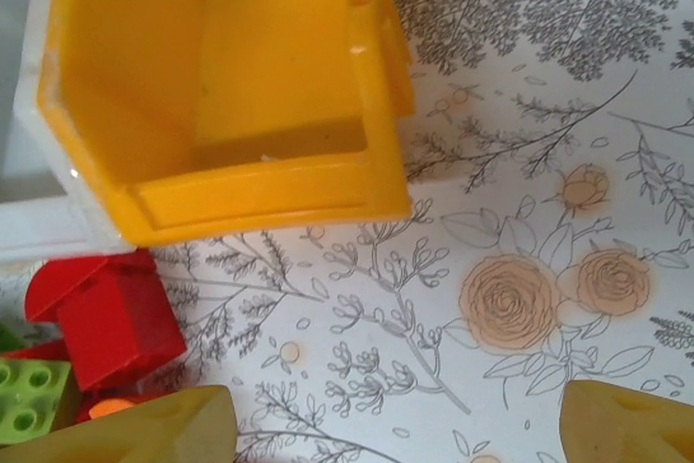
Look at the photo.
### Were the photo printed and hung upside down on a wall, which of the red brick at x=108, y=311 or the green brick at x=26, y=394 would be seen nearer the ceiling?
the green brick

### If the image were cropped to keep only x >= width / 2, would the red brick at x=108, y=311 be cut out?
yes

